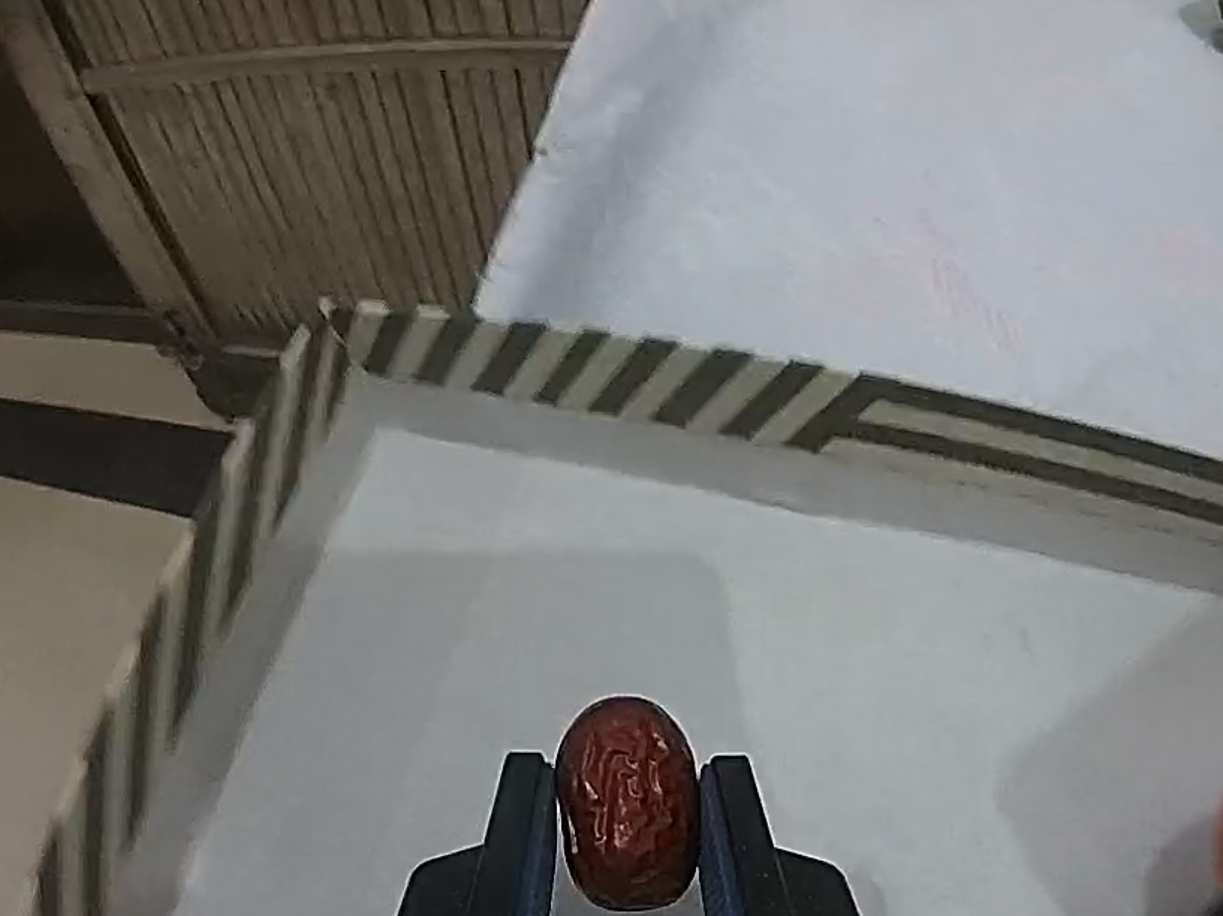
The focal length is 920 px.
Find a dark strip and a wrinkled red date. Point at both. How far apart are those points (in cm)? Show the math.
Dark strip: pixel (868, 431), depth ≈ 15.4 cm
Wrinkled red date: pixel (627, 777), depth ≈ 11.6 cm
Gap across the image ≈ 6.5 cm
Depth gap = 15.4 − 11.6 = 3.8 cm
Distance = √(gap across the image² + depth gap²) = √(6.5² + 3.8²) = 7.5 cm
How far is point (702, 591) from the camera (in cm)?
16.6
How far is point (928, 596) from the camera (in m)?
0.16
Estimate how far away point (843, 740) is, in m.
0.15
